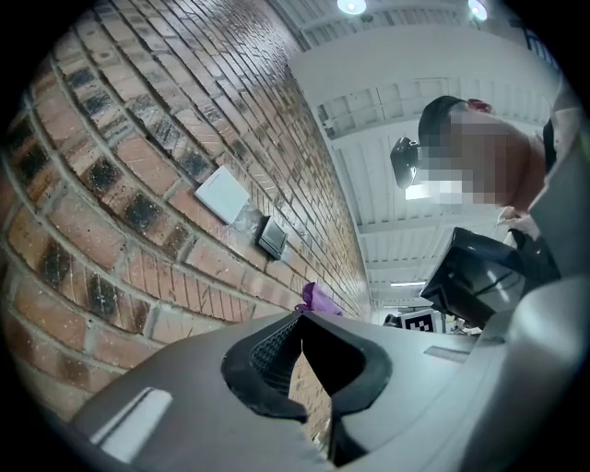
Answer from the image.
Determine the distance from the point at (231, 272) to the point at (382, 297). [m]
The distance is about 4.79 m.

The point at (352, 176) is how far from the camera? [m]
That's 1.52 m.

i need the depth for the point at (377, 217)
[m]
I'd say 1.93 m.

